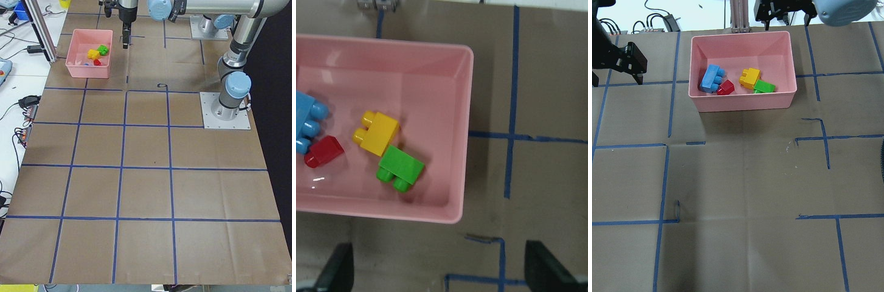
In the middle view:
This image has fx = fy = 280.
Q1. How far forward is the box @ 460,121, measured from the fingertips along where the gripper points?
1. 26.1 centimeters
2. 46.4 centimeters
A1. 1. 26.1 centimeters

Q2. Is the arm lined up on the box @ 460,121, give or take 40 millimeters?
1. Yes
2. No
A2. 2. No

